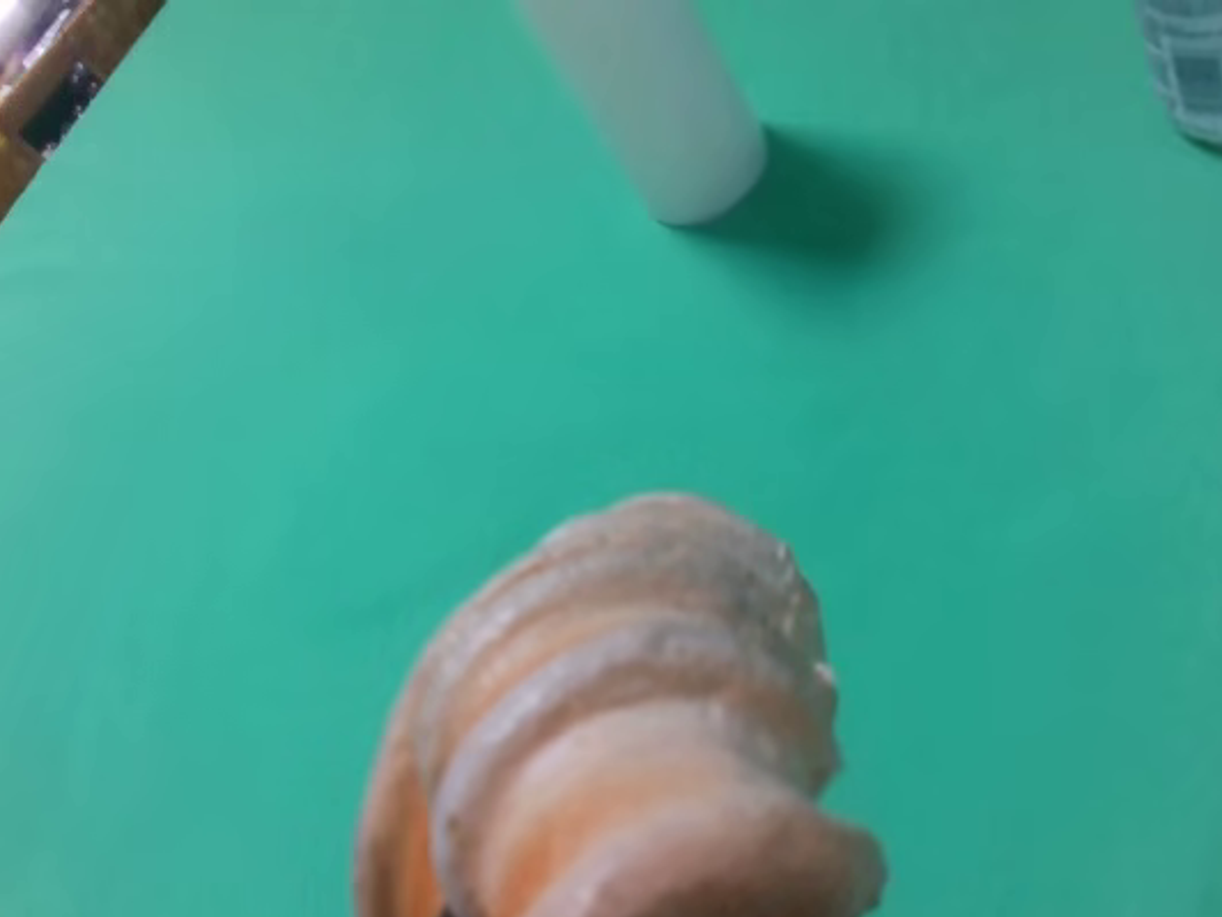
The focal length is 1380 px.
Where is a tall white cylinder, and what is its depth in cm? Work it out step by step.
Location: (644, 67)
Opposite edges: (595, 123), (713, 47)
Size in the image = sqrt((713 - 595)^2 + (123 - 47)^2) = 140 px
True size: about 4.7 cm
Distance from the camera = focal length * true size / size in the image = 1380 * 4.7 / 140 = 46.3 cm
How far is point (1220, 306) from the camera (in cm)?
39.3
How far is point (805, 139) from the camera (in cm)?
51.4
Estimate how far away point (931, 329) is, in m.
0.439
